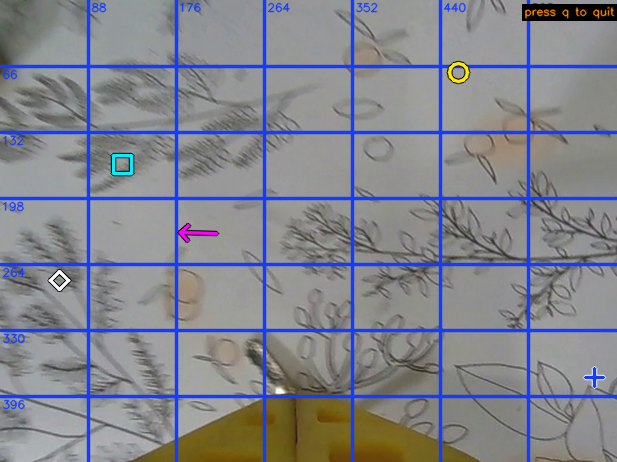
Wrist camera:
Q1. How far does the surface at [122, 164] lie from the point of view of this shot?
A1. Looks like 13.3 cm.

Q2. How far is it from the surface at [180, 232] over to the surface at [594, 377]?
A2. I'd say 10.3 cm.

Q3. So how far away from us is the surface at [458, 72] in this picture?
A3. Approximately 11.5 cm.

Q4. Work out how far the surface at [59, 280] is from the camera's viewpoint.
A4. 13.6 cm from the camera.

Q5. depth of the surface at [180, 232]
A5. Close to 12.8 cm.

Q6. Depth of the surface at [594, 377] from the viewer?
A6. Looks like 10.6 cm.

